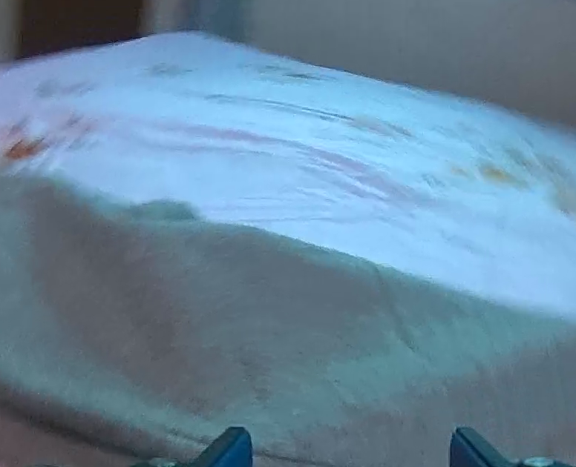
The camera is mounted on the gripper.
Quick one: the surface at (x=63, y=121) or the surface at (x=347, y=343), which is farther out from the camera?
the surface at (x=63, y=121)
I'd like to know the distance between the surface at (x=347, y=343) and the surface at (x=112, y=447). No need to be exact.
about 15 centimeters
What's the depth to the surface at (x=112, y=447)? No need to be exact.
about 23 centimeters
Using depth, how far is the surface at (x=63, y=121) from the surface at (x=162, y=21)? No need to be exact.
about 154 centimeters
Range to the surface at (x=560, y=55)? No need to be exact.
about 158 centimeters
Find the distance between the surface at (x=162, y=21) and the camera. No need to be exact.
about 206 centimeters
